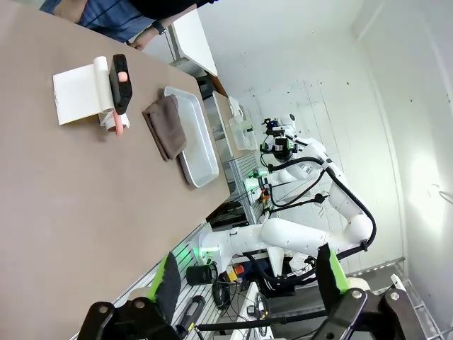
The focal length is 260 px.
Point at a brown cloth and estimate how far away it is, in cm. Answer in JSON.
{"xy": [161, 115], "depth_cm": 75.4}
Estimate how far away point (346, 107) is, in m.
3.40
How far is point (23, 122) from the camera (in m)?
0.32
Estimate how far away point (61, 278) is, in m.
0.32
